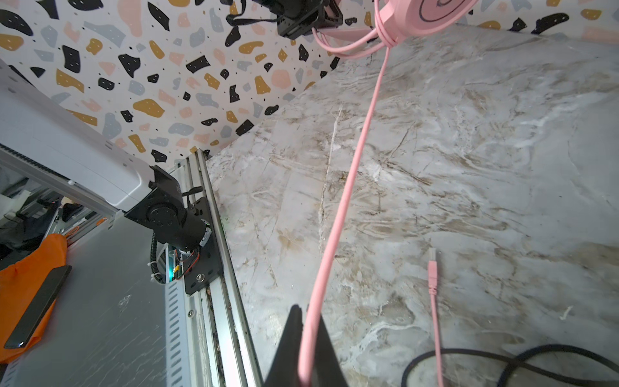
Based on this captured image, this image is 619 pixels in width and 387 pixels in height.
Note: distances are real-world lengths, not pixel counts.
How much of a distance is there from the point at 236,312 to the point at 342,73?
1.922ft

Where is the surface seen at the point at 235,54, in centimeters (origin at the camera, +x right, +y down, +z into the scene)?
(-18.1, -33.4, 56.8)

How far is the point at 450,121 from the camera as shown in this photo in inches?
14.98

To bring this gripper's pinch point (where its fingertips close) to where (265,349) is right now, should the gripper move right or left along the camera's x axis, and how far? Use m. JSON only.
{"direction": "left", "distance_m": 0.051}

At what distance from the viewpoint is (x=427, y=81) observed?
45.7 centimetres

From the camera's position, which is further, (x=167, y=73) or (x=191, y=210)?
(x=167, y=73)

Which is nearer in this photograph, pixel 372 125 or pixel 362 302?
pixel 362 302

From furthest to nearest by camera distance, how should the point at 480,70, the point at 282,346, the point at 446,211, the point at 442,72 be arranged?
1. the point at 442,72
2. the point at 480,70
3. the point at 446,211
4. the point at 282,346

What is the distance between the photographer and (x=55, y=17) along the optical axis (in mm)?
410

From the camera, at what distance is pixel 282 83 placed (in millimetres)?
658

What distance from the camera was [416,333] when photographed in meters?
0.239

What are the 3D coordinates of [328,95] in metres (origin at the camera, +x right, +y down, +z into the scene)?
(0.062, -0.234, 0.564)

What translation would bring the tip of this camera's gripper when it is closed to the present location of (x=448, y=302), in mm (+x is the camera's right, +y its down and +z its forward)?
(163, 67, 150)

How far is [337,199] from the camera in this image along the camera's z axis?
1.231ft

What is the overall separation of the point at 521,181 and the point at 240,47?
628 mm

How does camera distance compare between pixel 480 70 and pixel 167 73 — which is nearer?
pixel 480 70

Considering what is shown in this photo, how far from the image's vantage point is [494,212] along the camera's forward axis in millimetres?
277

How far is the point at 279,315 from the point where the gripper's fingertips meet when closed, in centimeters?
23.9

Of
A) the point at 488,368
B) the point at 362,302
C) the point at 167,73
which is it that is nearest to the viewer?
the point at 488,368

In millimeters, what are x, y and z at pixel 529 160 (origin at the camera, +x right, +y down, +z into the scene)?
(308, -40, 297)

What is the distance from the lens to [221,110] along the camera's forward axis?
2.050 feet

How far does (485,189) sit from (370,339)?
240 millimetres

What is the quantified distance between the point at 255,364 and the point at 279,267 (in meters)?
0.118

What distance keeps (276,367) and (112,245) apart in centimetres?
66.3

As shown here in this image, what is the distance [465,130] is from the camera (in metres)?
0.359

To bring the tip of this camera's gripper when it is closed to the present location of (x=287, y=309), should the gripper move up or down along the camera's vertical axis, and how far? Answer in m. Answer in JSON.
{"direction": "down", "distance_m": 0.104}

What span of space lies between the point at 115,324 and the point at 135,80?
1.596ft
